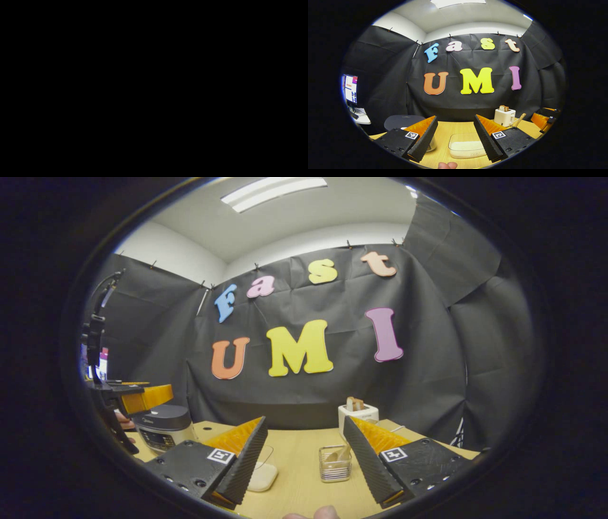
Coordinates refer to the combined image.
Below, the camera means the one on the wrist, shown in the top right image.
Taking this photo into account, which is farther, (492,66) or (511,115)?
(492,66)

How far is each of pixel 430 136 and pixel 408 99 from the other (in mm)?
924

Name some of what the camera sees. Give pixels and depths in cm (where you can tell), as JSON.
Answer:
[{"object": "white wall", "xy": [471, 28]}, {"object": "pale wooden table", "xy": [448, 131], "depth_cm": 47.0}, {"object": "monitor", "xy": [350, 89]}]

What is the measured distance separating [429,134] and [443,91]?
69.0cm

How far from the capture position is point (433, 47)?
3.079 ft

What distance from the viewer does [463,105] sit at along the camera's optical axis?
2.274 feet

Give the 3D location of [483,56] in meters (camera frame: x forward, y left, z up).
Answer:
(0.715, -0.287, 0.349)

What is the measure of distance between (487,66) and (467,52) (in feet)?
0.996

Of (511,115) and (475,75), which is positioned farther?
(475,75)

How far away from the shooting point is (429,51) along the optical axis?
0.939 meters

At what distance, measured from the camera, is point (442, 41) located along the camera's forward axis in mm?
921

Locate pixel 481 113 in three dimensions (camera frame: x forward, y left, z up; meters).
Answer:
(0.649, -0.233, -0.314)

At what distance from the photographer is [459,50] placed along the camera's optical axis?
81.9cm

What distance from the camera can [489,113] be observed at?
63.4 centimetres

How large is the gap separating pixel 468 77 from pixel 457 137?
23.76 inches

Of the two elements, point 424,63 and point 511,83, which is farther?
point 424,63

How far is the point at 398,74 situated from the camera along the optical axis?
2.411ft

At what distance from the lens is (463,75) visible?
742 mm
